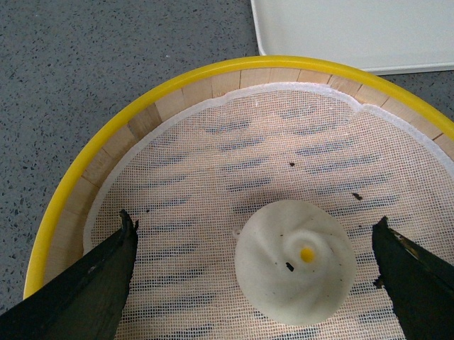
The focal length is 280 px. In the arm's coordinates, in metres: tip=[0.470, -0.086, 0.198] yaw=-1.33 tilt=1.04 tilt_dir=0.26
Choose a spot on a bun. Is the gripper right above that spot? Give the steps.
Bun: pixel (294, 263)
Where the gripper would land: (247, 251)
Gap right in the picture: about 0.018 m
Gap up in the picture: about -0.006 m
Picture right, in the arm's axes = (cos(yaw), sin(yaw)) = (cos(-1.33), sin(-1.33)) = (0.238, -0.971)
Picture up, in the arm's axes = (-sin(yaw), cos(yaw)) = (0.971, 0.238)
Move = gap right * picture right + gap up * picture up = 0.018 * (0.238, -0.971) + (-0.006) * (0.971, 0.238) = (-0.002, -0.019) m
Target = tip + move = (0.470, -0.086) + (-0.002, -0.019) = (0.468, -0.105) m
Length of the move = sqrt((-0.002)^2 + (-0.019)^2) = 0.019 m
Lined up (within 0.02 m)? 0.019 < 0.02, so yes
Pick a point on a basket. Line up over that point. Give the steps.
Basket: pixel (355, 32)
Where the gripper would land: (247, 251)
Gap right in the picture: about 0.103 m
Gap up in the picture: about 0.205 m
Picture right, in the arm's axes = (cos(yaw), sin(yaw)) = (cos(-1.33), sin(-1.33)) = (0.238, -0.971)
Picture up, in the arm's axes = (-sin(yaw), cos(yaw)) = (0.971, 0.238)
Move = gap right * picture right + gap up * picture up = 0.103 * (0.238, -0.971) + 0.205 * (0.971, 0.238) = (0.224, -0.051) m
Target = tip + move = (0.470, -0.086) + (0.224, -0.051) = (0.694, -0.137) m
Length of the move = sqrt(0.224^2 + (-0.051)^2) = 0.230 m
Lined up to begin with (within 0.02 m)? 0.230 >= 0.02, so no
